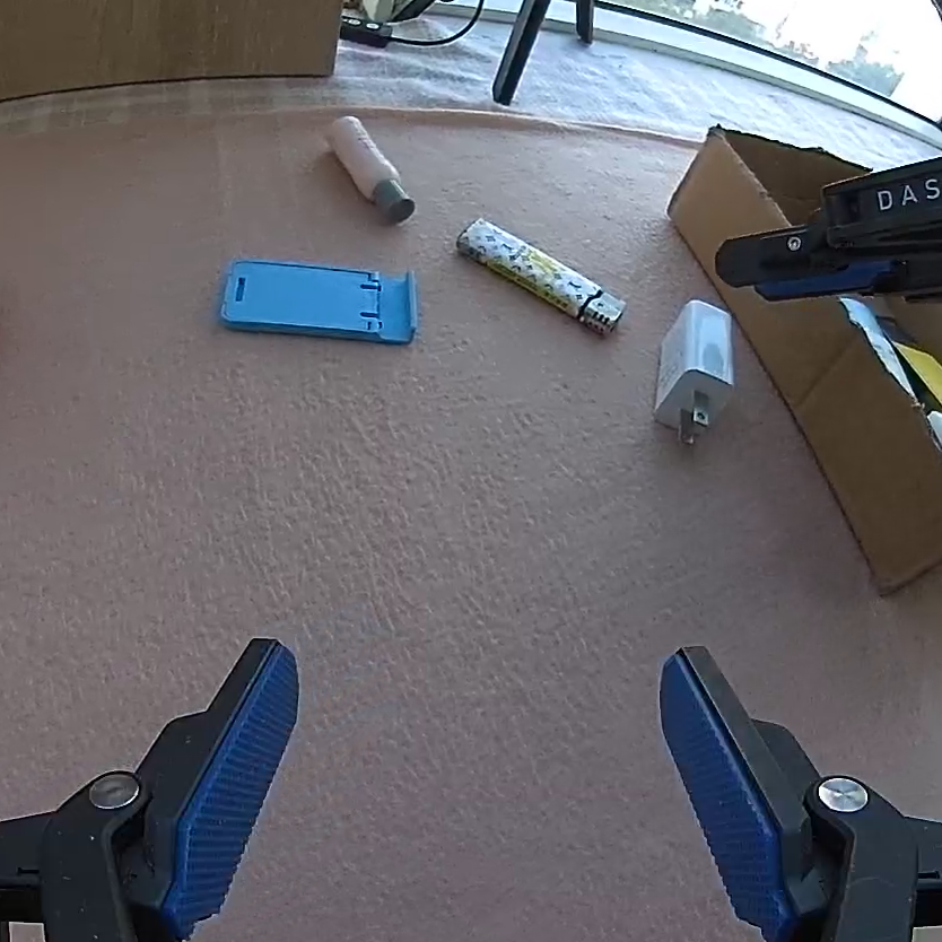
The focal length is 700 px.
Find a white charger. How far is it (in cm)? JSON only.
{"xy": [692, 365], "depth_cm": 26.6}
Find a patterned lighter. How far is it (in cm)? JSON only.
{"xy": [542, 277], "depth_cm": 30.6}
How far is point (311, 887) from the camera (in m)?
0.162
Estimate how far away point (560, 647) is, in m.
0.223
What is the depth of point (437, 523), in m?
0.236
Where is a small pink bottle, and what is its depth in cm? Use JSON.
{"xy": [368, 166], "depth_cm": 30.9}
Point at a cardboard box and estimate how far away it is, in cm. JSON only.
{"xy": [830, 403], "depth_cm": 29.2}
